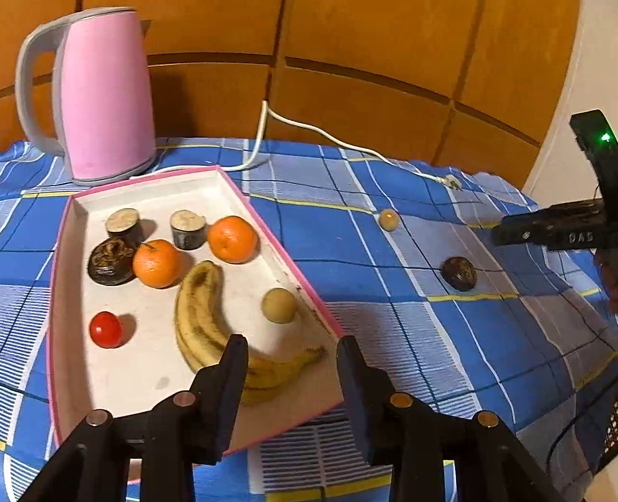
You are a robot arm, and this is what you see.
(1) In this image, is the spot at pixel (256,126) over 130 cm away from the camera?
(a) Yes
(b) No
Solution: (b) No
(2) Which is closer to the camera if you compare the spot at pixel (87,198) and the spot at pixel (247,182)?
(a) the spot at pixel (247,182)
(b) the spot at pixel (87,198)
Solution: (b) the spot at pixel (87,198)
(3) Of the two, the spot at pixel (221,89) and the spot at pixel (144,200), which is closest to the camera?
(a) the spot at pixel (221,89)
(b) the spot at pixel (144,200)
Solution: (b) the spot at pixel (144,200)
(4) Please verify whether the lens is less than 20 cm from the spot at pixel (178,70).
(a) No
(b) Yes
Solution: (a) No
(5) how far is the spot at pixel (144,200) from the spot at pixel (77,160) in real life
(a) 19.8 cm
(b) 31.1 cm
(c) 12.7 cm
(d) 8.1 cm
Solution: (c) 12.7 cm
